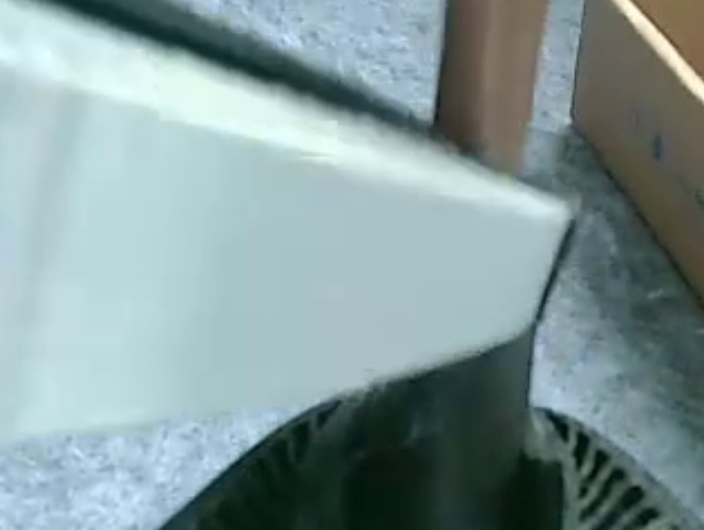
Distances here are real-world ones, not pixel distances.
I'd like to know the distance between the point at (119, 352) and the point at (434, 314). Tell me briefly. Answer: Looks like 29 millimetres.
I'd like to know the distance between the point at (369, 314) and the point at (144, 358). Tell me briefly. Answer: Looks like 19 millimetres.
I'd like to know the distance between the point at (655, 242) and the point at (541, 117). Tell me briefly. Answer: Looks like 59 millimetres.
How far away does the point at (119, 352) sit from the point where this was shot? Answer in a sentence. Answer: The camera is 64 millimetres from the point at (119, 352).
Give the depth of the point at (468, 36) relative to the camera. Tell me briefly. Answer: 95 millimetres, roughly.
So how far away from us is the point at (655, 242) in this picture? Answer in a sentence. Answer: I'd estimate 268 millimetres.
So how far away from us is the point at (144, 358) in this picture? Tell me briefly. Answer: Roughly 65 millimetres from the viewpoint.
